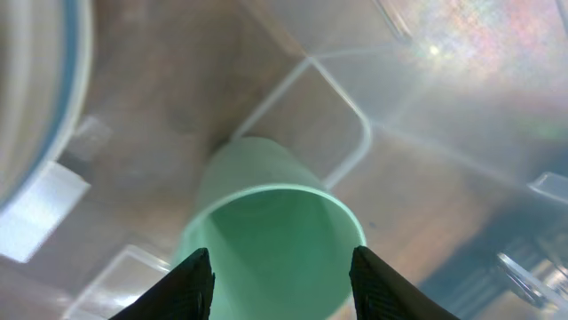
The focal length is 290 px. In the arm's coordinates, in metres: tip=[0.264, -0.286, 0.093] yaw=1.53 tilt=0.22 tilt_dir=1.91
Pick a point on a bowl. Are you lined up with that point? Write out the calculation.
Bowl: at (35, 80)
Going straight down, the gripper lands at: (251, 155)
Gap right in the image ~ -0.110 m
Gap up in the image ~ 0.050 m
Image right, in the arm's axes = (cos(yaw), sin(yaw)) = (cos(1.53), sin(1.53)) = (0.041, 0.999)
Image up, in the arm's axes = (-sin(yaw), cos(yaw)) = (-0.999, 0.041)
Move = gap right * image right + gap up * image up = -0.110 * (0.041, 0.999) + 0.050 * (-0.999, 0.041) = (-0.054, -0.108) m
Goal = tip + move = (0.264, -0.286) + (-0.054, -0.108) = (0.210, -0.394) m
Length of the move = sqrt((-0.054)**2 + (-0.108)**2) = 0.121 m
Lined up (within 0.02 m)? 0.121 >= 0.02, so no
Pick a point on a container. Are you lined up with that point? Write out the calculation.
Container: at (337, 115)
Going straight down, the gripper lands at: (251, 155)
Gap right in the image ~ 0.058 m
Gap up in the image ~ 0.024 m
Image right, in the arm's axes = (cos(yaw), sin(yaw)) = (cos(1.53), sin(1.53)) = (0.041, 0.999)
Image up, in the arm's axes = (-sin(yaw), cos(yaw)) = (-0.999, 0.041)
Move = gap right * image right + gap up * image up = 0.058 * (0.041, 0.999) + 0.024 * (-0.999, 0.041) = (-0.022, 0.059) m
Goal = tip + move = (0.264, -0.286) + (-0.022, 0.059) = (0.242, -0.227) m
Length of the move = sqrt((-0.022)**2 + 0.059**2) = 0.063 m
Lined up (within 0.02 m)? 0.063 >= 0.02, so no
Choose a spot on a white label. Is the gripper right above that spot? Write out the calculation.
White label: at (40, 213)
Going straight down, the gripper lands at: (251, 155)
Gap right in the image ~ -0.130 m
Gap up in the image ~ -0.028 m
Image right, in the arm's axes = (cos(yaw), sin(yaw)) = (cos(1.53), sin(1.53)) = (0.041, 0.999)
Image up, in the arm's axes = (-sin(yaw), cos(yaw)) = (-0.999, 0.041)
Move = gap right * image right + gap up * image up = -0.130 * (0.041, 0.999) + (-0.028) * (-0.999, 0.041) = (0.023, -0.131) m
Goal = tip + move = (0.264, -0.286) + (0.023, -0.131) = (0.287, -0.417) m
Length of the move = sqrt(0.023**2 + (-0.131)**2) = 0.133 m
Lined up (within 0.02 m)? 0.133 >= 0.02, so no
